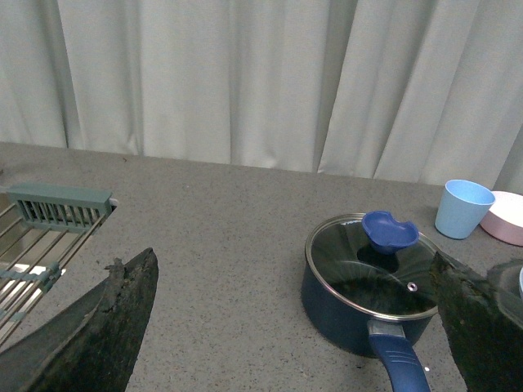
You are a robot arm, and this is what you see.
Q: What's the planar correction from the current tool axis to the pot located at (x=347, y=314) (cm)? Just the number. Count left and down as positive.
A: [-7.9, 20.0]
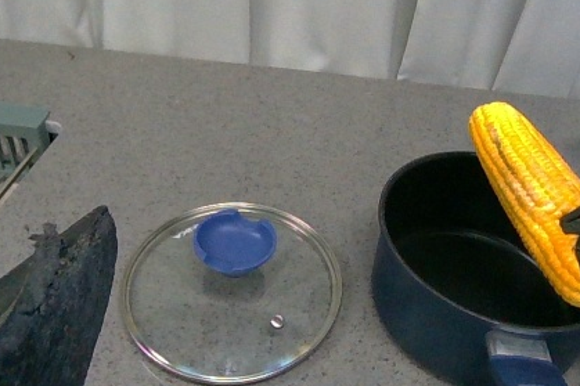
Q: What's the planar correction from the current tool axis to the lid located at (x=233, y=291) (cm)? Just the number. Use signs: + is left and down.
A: [5.5, 25.6]
